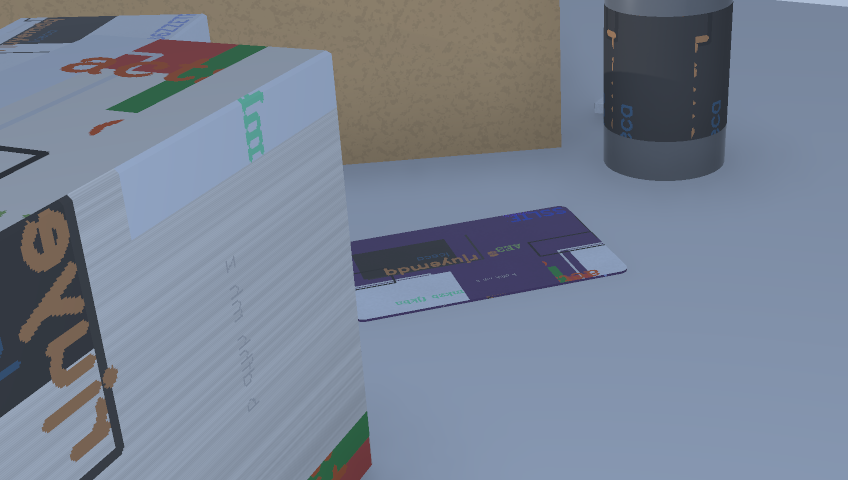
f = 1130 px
**Question:** Not the pixel distance, the real one: how far is the point at (511, 50) from the card at (476, 262)?
**Answer:** 4.2 inches

**Question:** What's the spatial distance between the point at (600, 55) and the point at (606, 58)?
**Answer:** 6.0 inches

**Question:** Identify the one closer to the camera: the point at (306, 256) or the card at (476, 262).
**Answer:** the point at (306, 256)

**Question:** Now find how far the point at (210, 373) is from the point at (655, 125).
**Answer:** 9.6 inches

**Question:** How far away from the viewer does the point at (606, 58) sit?
**Answer:** 16.1 inches

**Question:** Would the point at (600, 55) be farther from the viewpoint than the point at (655, 125)? Return a boolean.
**Answer:** true

**Question:** What distance is the point at (210, 373) from the camera at?
**Answer:** 7.8 inches

**Question:** What's the distance to the point at (511, 50) from the camera position?
**Answer:** 16.9 inches

